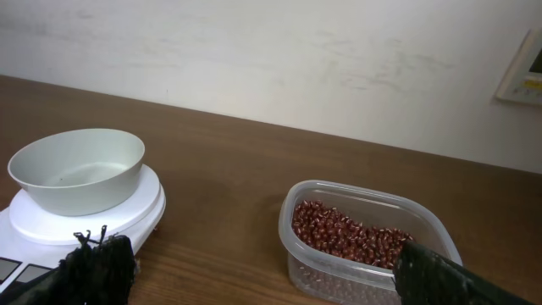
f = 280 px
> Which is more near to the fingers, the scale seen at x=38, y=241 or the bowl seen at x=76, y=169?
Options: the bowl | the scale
the scale
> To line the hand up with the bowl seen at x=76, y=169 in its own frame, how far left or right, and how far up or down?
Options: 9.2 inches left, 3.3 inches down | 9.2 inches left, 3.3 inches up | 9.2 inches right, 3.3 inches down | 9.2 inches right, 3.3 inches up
9.2 inches left, 3.3 inches down
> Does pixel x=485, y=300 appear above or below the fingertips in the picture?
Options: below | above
below
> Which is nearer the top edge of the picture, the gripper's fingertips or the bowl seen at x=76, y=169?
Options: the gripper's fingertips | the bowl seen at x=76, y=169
the bowl seen at x=76, y=169
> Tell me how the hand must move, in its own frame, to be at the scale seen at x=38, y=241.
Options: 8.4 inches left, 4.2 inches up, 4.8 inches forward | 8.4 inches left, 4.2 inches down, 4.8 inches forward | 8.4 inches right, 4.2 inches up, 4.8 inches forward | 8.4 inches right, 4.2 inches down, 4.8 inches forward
8.4 inches left, 4.2 inches down, 4.8 inches forward
